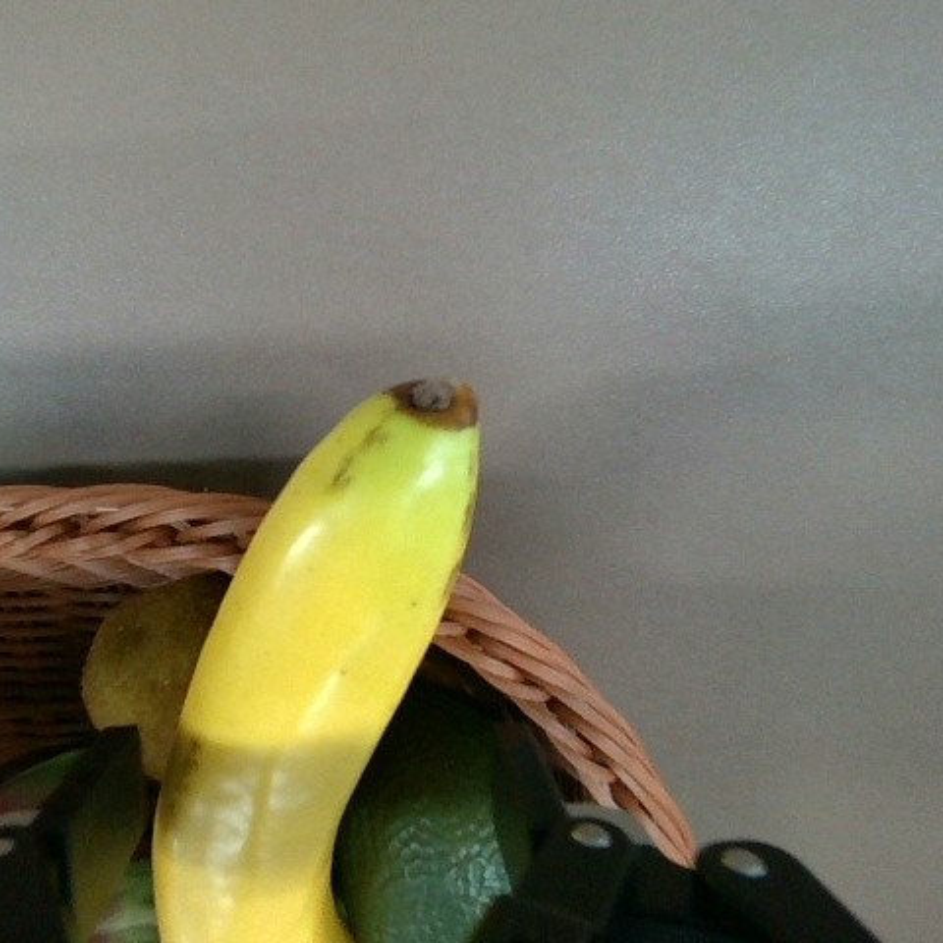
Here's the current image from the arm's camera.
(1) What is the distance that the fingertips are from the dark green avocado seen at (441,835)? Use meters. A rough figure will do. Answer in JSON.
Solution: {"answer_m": 0.04}
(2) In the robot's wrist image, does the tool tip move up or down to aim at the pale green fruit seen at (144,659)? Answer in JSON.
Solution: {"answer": "up"}
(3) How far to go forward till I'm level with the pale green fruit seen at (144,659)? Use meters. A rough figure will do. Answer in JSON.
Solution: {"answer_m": 0.02}
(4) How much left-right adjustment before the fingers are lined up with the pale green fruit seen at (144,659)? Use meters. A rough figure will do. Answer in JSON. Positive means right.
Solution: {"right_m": -0.04}
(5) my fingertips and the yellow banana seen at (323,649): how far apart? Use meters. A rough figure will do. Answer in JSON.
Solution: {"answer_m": 0.04}
